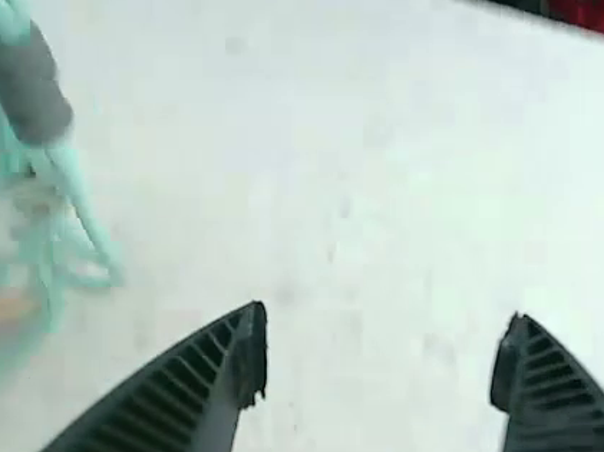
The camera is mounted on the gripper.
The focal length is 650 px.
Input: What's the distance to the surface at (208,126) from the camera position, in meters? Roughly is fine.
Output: 0.39
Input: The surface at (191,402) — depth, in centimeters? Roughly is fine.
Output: 10
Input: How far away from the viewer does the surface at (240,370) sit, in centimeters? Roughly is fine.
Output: 12
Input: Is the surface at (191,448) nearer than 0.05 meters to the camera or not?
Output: Nope.
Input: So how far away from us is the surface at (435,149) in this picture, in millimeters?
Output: 410
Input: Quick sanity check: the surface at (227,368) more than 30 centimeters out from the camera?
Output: Nope.
